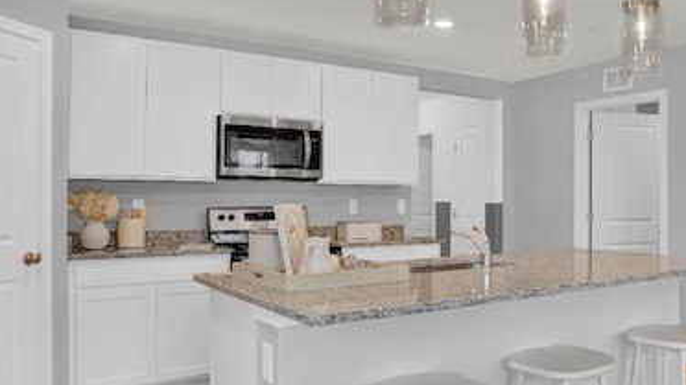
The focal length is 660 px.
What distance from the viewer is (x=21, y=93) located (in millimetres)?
3374

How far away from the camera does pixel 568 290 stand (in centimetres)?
221

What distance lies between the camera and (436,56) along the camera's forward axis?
507 cm

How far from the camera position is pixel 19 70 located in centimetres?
336

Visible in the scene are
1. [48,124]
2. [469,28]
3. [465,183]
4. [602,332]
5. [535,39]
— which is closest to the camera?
[535,39]

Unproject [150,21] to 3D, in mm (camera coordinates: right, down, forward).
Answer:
(-1185, -1078, 4342)

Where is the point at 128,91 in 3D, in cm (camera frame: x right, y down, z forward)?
(-127, -61, 420)

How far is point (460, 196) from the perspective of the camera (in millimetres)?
6513

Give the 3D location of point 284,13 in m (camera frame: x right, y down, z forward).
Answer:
(-0.33, -1.07, 4.02)

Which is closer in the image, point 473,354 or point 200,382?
point 473,354

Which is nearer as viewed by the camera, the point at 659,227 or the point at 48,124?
the point at 48,124

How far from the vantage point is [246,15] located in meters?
4.08

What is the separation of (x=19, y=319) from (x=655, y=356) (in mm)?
3062

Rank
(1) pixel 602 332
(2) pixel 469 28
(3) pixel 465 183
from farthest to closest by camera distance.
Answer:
(3) pixel 465 183 > (2) pixel 469 28 > (1) pixel 602 332

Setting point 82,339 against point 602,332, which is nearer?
point 602,332

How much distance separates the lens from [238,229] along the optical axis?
15.7ft

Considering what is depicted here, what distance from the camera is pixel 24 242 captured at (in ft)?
11.2

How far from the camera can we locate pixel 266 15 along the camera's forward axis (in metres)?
4.07

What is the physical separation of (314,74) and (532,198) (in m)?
2.37

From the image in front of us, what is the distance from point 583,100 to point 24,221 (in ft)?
13.4

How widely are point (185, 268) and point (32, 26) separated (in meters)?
1.53

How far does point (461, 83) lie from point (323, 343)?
13.4ft

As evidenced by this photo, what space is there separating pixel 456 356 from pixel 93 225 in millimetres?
2553
